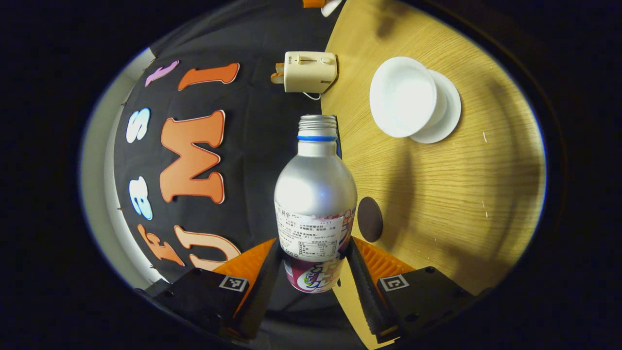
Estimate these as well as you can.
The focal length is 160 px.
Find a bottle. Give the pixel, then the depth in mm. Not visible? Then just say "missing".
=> <315, 194>, 90 mm
